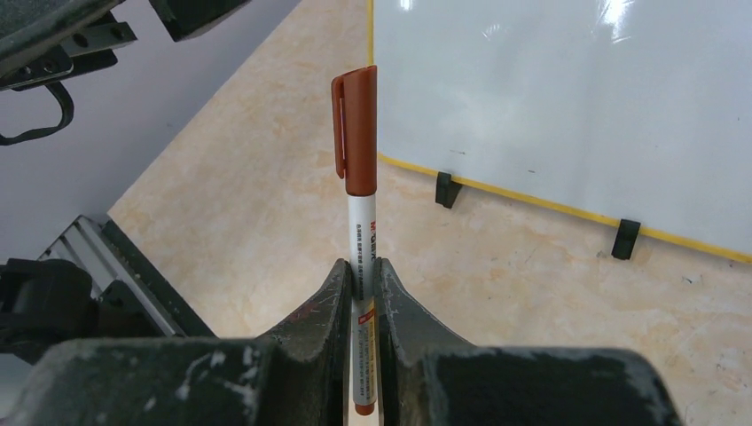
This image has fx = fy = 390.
Estimate depth: the whiteboard. Measure in centimetres.

28.4

What's the span of the small reddish-brown cap seen at 353,86 along its longest direction (centimetres)?

4.0

Can you estimate how far the small reddish-brown cap seen at 353,86 is from the whiteboard seen at 573,101 (centimetres)?

23.0

I need the width of the small reddish-brown cap seen at 353,86. Measure in centimetres.

1.3

